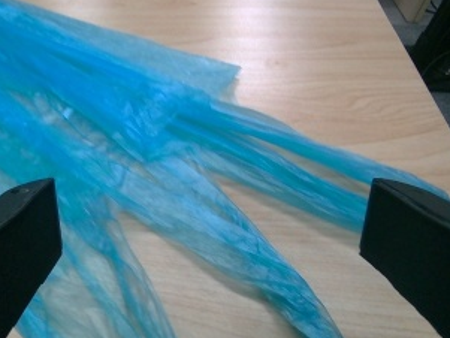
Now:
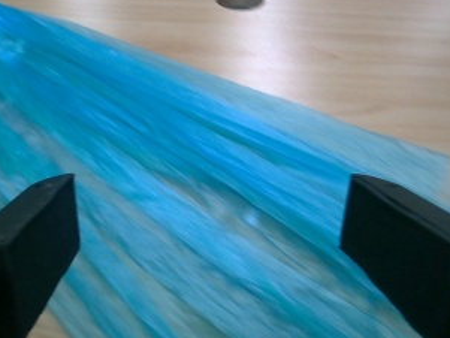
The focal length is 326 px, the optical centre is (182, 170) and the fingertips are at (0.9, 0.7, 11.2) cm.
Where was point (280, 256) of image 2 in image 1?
[77, 137]
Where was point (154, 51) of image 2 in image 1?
[41, 6]
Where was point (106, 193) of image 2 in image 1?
out of view
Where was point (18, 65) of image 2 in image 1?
out of view
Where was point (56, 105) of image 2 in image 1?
out of view
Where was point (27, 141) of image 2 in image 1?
out of view
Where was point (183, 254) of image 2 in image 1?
[5, 137]
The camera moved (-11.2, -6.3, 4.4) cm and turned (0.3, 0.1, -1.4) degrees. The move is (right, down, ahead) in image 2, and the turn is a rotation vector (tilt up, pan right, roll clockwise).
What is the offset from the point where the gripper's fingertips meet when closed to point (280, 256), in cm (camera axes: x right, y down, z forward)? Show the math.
Match in image 1: (77, 137)
Lens distortion: small
With the camera's turn undone = (77, 137) rotated by (-0.3, -0.1, 1.4) degrees = (77, 136)
Disparity in x = 77 - 280 = -203 px
Pixels from centre = 77 - 182 = -105 px
Depth = (focal length * move right - pixels from centre * move ahead) / disparity = (326 * (-11.2) - (-105) * 4.4) / (-203) = (-3651.2 - (-462)) / (-203) = -3189.2 / (-203) = 15.7 cm
Right of the camera = (x - centre x) * depth / focal length = (280 - 182) * 15.7 / 326 = 4.7 cm
Down from the camera = (y - centre y) * depth / focal length = (256 - 170) * 15.7 / 326 = 4.1 cm
Offset = (right, down, depth) - fingertips = (4.7, 4.1, 15.7) - (0.9, 0.7, 11.2) = (3.8, 3.4, 4.5) cm
Would the fingertips close on that exact spot? no
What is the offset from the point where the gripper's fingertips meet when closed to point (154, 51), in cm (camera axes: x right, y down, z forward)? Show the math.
Match in image 1: (41, 6)
Lens distortion: small
With the camera's turn undone = (41, 6) rotated by (-0.3, -0.1, 1.4) degrees = (45, 5)
Disparity in x = 45 - 154 = -109 px
Pixels from centre = 45 - 182 = -137 px
Depth = (focal length * move right - pixels from centre * move ahead) / disparity = (326 * (-11.2) - (-137) * 4.4) / (-109) = (-3651.2 - (-602.8)) / (-109) = -3048.4 / (-109) = 28.0 cm
Right of the camera = (x - centre x) * depth / focal length = (154 - 182) * 28.0 / 326 = -2.4 cm
Down from the camera = (y - centre y) * depth / focal length = (51 - 170) * 28.0 / 326 = -10.2 cm
Offset = (right, down, depth) - fingertips = (-2.4, -10.2, 28.0) - (0.9, 0.7, 11.2) = (-3.3, -10.9, 16.8) cm
Would the fingertips close on that exact spot? no
